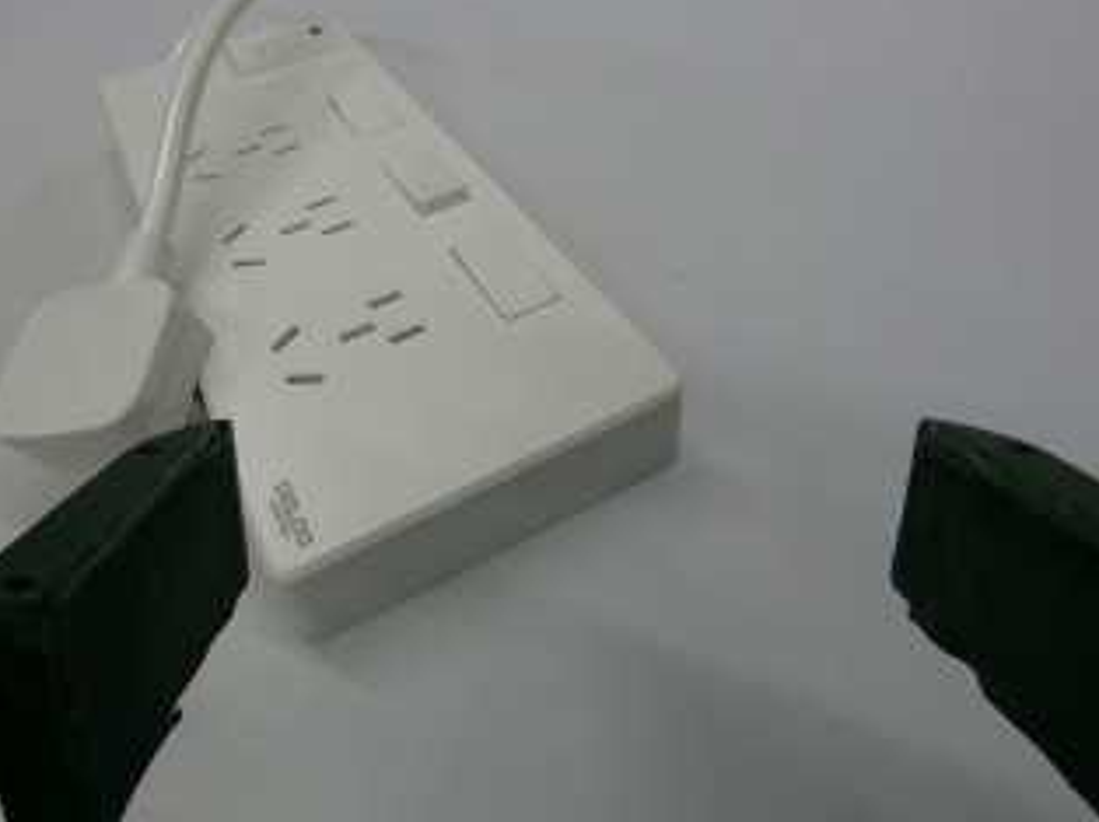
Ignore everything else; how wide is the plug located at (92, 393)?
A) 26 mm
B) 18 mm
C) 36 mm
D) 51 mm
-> C
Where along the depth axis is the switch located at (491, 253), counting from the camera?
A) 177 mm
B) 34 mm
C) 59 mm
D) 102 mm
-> A
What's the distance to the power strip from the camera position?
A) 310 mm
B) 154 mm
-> B
